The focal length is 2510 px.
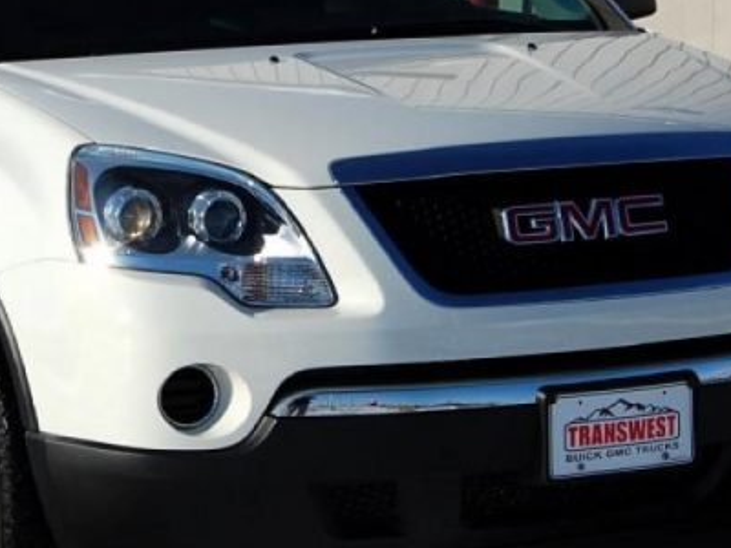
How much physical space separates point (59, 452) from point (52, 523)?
144 millimetres

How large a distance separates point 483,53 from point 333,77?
44 centimetres

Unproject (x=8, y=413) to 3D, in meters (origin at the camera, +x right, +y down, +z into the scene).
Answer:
(-0.63, 0.25, 4.40)

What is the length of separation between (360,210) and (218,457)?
0.48m

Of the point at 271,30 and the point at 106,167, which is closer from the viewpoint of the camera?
the point at 106,167

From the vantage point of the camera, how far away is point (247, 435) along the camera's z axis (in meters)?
4.12

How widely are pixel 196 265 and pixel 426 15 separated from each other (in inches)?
54.0

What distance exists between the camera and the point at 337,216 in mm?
4193

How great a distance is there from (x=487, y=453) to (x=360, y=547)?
0.27m

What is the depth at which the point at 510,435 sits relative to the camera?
4.17m

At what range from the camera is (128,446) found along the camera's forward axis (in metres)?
4.15

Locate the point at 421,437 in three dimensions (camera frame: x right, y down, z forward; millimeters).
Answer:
(91, 268, 4131)

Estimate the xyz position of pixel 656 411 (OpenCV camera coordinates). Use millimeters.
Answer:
(495, 234, 4301)

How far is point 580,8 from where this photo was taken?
5641 millimetres

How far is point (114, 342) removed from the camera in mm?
4146

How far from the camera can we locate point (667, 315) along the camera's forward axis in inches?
171

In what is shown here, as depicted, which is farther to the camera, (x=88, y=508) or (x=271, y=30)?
(x=271, y=30)

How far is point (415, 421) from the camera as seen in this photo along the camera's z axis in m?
4.13

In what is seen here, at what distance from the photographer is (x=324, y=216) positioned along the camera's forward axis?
419 centimetres

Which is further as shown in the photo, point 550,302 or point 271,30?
point 271,30

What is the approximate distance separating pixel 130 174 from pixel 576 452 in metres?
0.89
